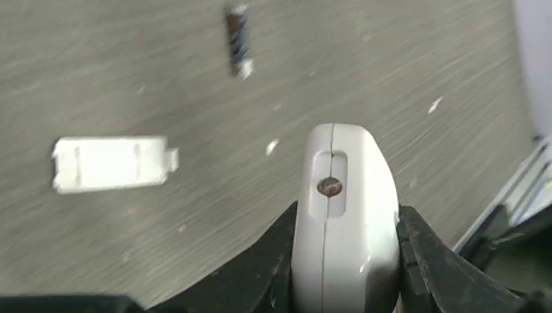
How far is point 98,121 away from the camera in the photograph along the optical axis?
26.8 cm

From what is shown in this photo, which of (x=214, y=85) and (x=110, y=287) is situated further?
(x=214, y=85)

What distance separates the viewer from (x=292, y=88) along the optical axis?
0.36m

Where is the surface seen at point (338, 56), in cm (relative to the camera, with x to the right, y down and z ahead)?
(5.0, -7.8, 40.1)

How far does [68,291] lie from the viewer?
25.7 centimetres

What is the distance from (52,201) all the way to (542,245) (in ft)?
0.70

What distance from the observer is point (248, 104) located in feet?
1.10

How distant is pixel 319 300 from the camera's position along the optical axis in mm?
94

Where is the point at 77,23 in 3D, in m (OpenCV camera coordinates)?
(-0.091, -0.063, 0.261)

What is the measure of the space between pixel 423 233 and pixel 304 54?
0.910 ft

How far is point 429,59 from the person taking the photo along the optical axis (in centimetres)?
50.5

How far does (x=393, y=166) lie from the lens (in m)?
0.45

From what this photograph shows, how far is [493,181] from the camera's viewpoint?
2.026 feet

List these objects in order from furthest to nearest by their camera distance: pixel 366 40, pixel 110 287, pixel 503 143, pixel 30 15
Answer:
pixel 503 143
pixel 366 40
pixel 110 287
pixel 30 15

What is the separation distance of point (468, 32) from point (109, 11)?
0.43 meters

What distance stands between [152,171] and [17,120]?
2.67 inches

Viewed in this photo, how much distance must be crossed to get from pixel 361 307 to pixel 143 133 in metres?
0.21

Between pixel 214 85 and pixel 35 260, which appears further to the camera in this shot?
pixel 214 85

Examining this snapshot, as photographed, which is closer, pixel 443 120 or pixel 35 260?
pixel 35 260

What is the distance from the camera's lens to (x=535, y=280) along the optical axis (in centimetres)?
19.4

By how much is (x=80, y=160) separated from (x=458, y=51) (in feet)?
1.40

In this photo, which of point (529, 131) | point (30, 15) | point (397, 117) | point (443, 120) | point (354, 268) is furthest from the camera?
point (529, 131)

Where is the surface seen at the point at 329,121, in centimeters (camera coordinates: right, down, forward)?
(4.1, -2.6, 39.1)
